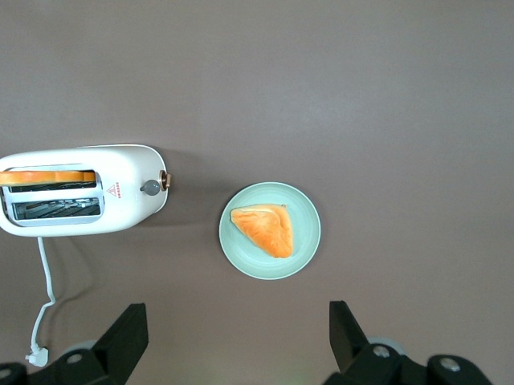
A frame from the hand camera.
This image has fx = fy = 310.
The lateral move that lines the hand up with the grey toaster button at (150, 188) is 15.7 cm left.
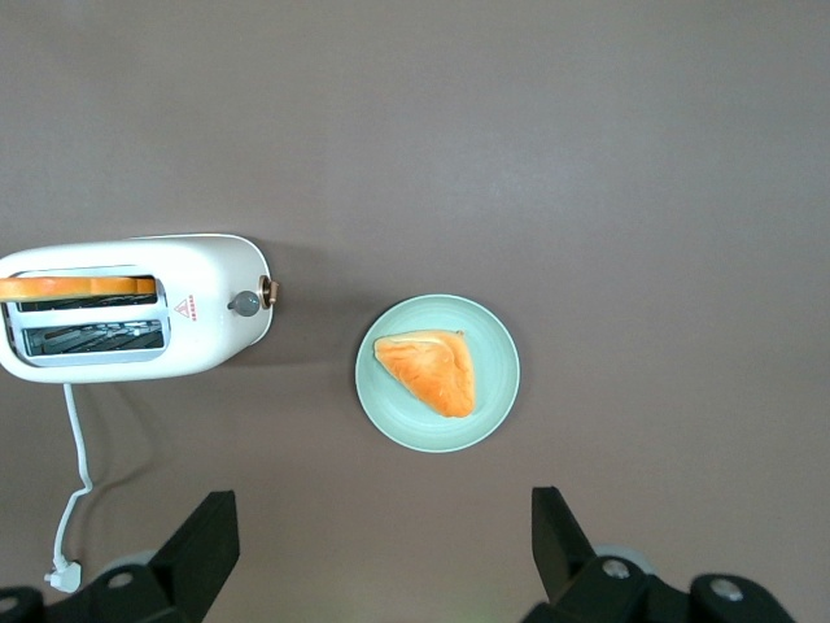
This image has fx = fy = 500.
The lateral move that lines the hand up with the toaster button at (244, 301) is 15.6 cm left.
